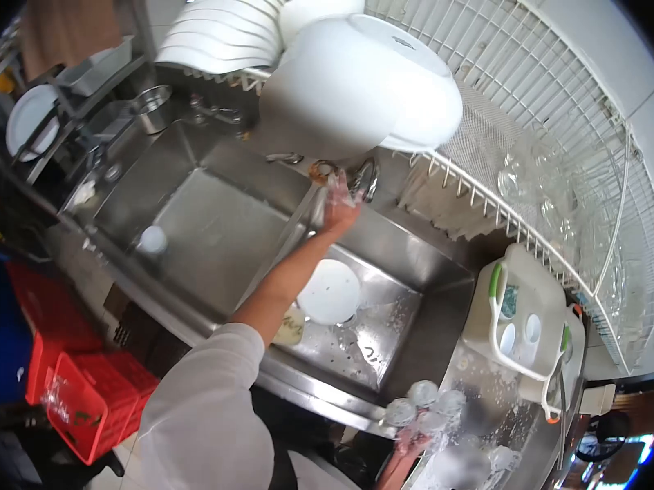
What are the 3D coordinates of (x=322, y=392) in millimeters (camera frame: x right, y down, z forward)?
(-9, 379, 565)

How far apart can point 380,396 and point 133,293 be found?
99.3 cm

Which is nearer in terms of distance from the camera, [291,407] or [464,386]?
[291,407]

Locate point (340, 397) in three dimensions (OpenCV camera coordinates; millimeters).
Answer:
(39, 401, 571)

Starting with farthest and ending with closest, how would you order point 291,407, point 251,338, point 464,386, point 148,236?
point 148,236
point 464,386
point 291,407
point 251,338

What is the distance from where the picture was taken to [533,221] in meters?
0.310

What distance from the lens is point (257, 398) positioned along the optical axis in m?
0.501

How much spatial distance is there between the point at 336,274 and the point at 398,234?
1.129ft

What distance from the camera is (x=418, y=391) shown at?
1.402 feet

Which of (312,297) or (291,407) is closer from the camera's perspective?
(291,407)

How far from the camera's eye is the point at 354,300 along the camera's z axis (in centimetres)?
102.7

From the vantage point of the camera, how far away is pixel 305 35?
0.180 meters

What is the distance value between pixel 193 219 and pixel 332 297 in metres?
0.662

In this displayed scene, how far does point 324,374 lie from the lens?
91.1 centimetres

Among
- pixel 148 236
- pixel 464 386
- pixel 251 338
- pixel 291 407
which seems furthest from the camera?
pixel 148 236

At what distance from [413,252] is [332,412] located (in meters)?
0.801

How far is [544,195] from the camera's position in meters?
0.323

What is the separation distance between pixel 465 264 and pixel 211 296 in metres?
0.947

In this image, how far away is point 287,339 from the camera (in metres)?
0.932

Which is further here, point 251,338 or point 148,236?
point 148,236

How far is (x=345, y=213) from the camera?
61.0cm

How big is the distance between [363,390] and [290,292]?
2.407 ft

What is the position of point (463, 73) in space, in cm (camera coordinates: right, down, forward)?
(29.4, -37.1, 38.6)
